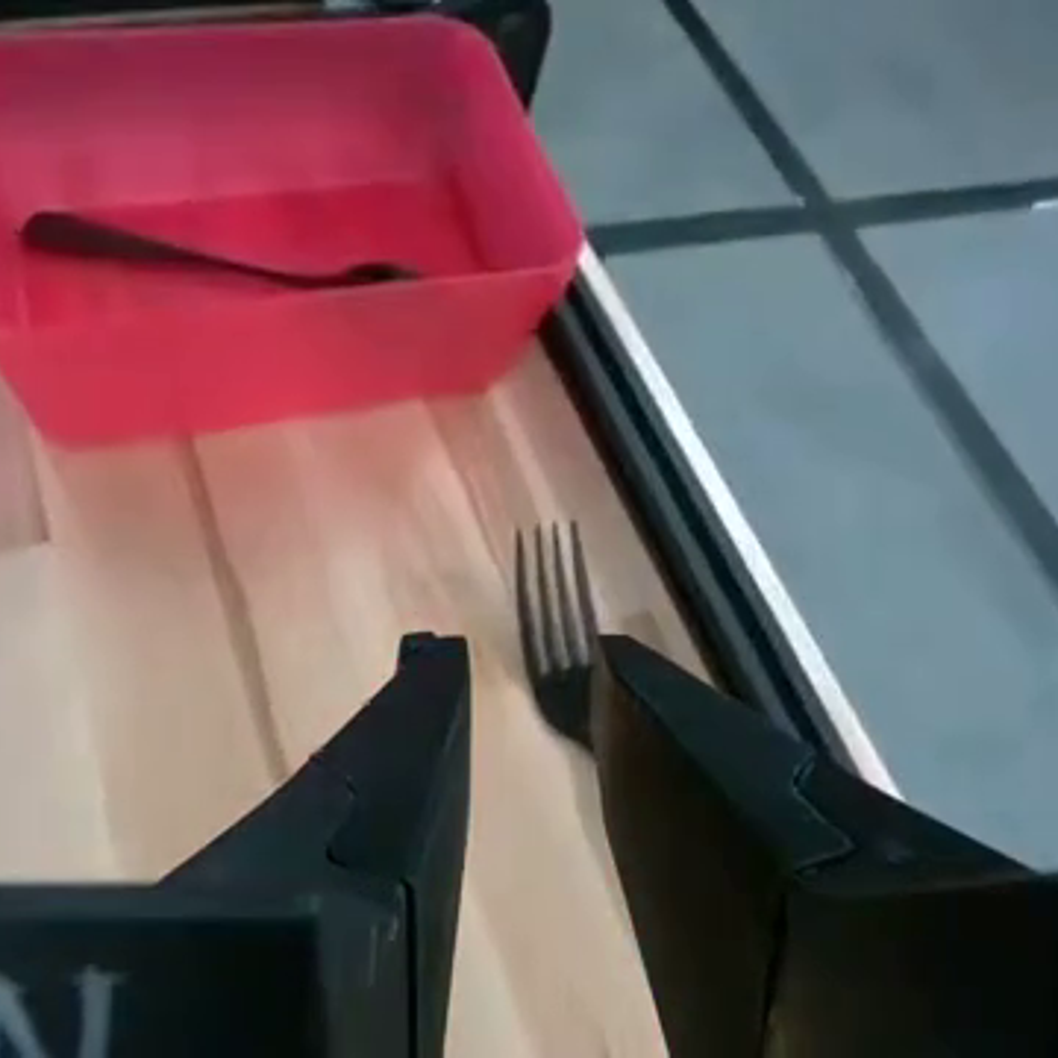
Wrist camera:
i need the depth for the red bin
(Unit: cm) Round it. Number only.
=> 37
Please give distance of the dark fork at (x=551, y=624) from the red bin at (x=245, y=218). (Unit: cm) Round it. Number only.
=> 20
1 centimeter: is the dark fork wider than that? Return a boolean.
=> True
